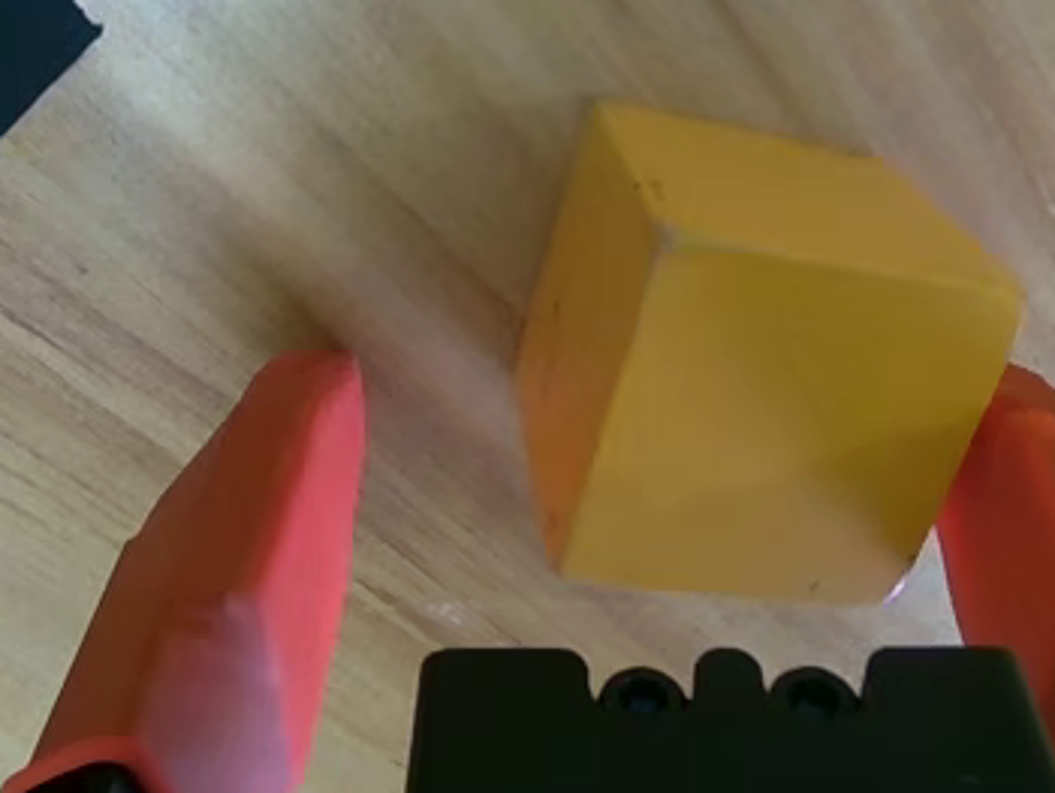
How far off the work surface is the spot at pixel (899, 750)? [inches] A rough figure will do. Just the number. 3
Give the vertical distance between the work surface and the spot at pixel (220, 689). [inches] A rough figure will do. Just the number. 2
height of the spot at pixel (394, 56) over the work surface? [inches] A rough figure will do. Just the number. 0
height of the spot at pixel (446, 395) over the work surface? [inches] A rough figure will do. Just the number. 0
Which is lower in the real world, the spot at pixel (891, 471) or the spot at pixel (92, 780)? spot at pixel (891, 471)
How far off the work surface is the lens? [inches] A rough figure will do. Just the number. 5
